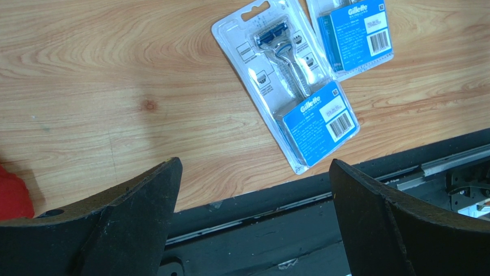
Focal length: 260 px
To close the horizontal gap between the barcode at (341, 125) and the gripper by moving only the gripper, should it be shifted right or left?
Right
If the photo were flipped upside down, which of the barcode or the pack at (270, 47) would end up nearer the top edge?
The barcode
